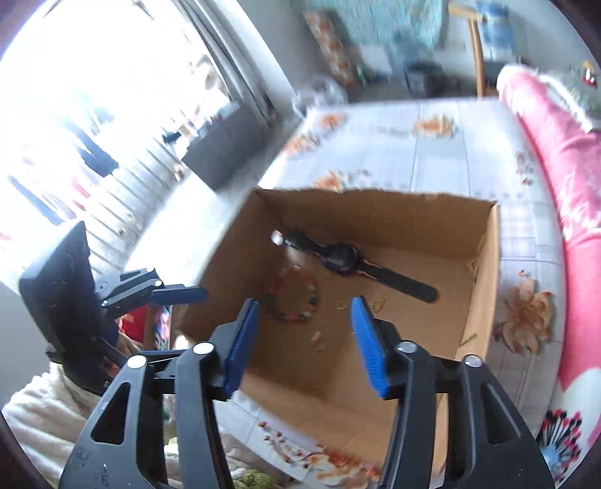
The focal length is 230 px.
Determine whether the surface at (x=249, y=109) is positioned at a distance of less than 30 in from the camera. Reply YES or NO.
NO

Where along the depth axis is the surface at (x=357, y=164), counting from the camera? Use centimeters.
36.1 cm

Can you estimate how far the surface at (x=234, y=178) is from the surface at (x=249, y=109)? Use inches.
19.4 in

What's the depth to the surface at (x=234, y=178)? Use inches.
59.2 in

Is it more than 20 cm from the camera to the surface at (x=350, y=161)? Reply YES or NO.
YES

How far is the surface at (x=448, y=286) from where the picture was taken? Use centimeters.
20.2 cm

